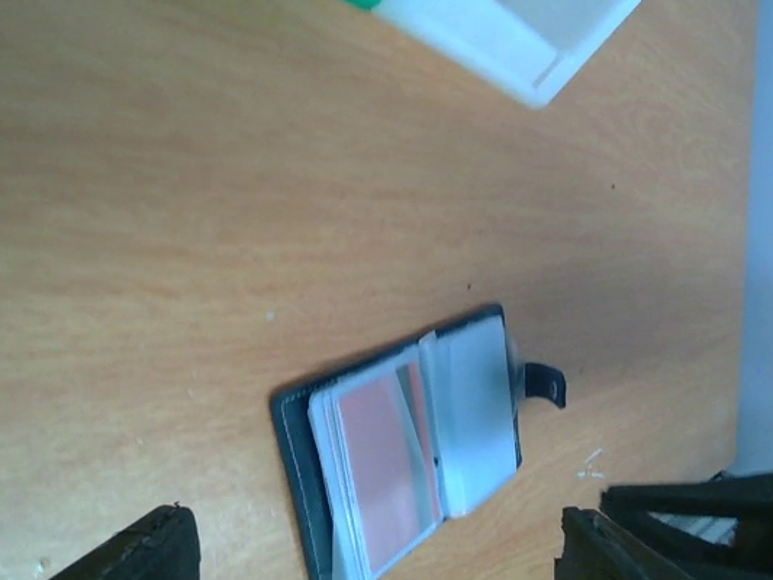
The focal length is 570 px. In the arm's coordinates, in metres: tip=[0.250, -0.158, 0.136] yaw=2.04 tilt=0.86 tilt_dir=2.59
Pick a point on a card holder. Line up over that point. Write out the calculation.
Card holder: at (532, 380)
Spot straight below the gripper: (106, 425)
Gap right in the image ≈ 0.234 m
Gap up in the image ≈ -0.001 m
Image right, in the arm's axes = (cos(yaw), sin(yaw)) = (cos(2.04), sin(2.04)) = (-0.452, 0.892)
Image up, in the arm's axes = (-sin(yaw), cos(yaw)) = (-0.892, -0.452)
Move = gap right × image right + gap up × image up = 0.234 × (-0.452, 0.892) + (-0.001) × (-0.892, -0.452) = (-0.105, 0.209) m
Goal = tip + move = (0.250, -0.158) + (-0.105, 0.209) = (0.145, 0.051) m
Distance to move = √((-0.105)² + 0.209²) = 0.234 m
Lined up to begin with (within 0.02 m)? 0.234 ≥ 0.02, so no
